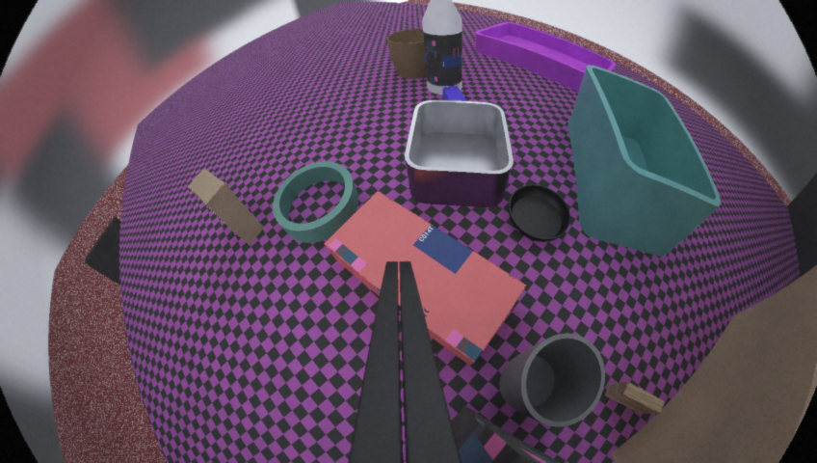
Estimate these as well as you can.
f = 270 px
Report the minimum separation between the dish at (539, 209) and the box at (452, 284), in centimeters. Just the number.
5.2
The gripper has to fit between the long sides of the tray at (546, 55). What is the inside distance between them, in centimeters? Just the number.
14.9
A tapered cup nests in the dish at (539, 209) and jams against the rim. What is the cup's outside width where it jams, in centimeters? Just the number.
6.2
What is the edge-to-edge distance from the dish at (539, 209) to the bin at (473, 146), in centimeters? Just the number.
0.8
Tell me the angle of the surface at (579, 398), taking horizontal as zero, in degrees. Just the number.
88
